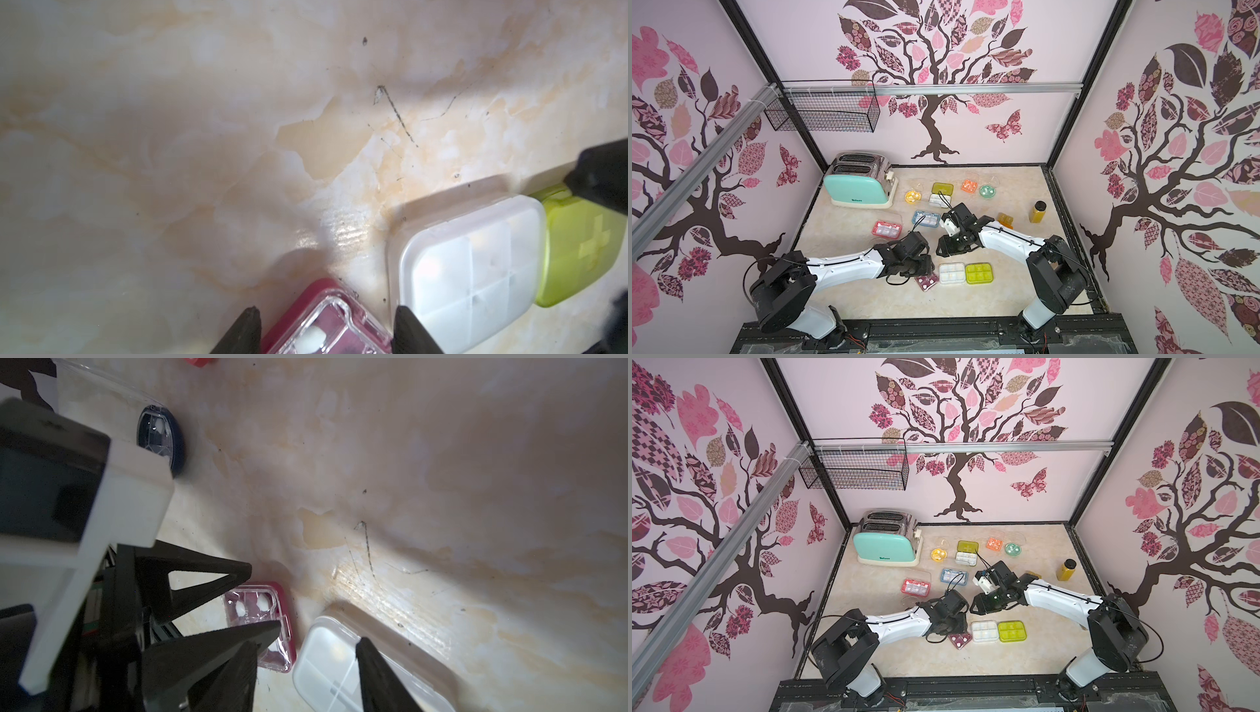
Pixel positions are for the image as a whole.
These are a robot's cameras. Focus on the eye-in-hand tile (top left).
### how far do I still have to push forward to be even with the rounded yellow-green pillbox at pixel (x=568, y=265)
Ignoring sideways offset, the rounded yellow-green pillbox at pixel (x=568, y=265) is ahead of the fingertips along the tool axis by 2.3 inches.

### How much does the wrist need to advance for the fingertips to be even with the maroon pillbox at pixel (x=296, y=307)?
Looking down the gripper's axis, the fingertips are behind the maroon pillbox at pixel (x=296, y=307) by 0.5 inches.

### If the hand keeps moving straight where it points, how far until the fingertips are level with the raised cross at pixel (x=593, y=243)?
Only counting the approach direction, the raised cross at pixel (x=593, y=243) is forward of the fingertip plane by 2.7 inches.

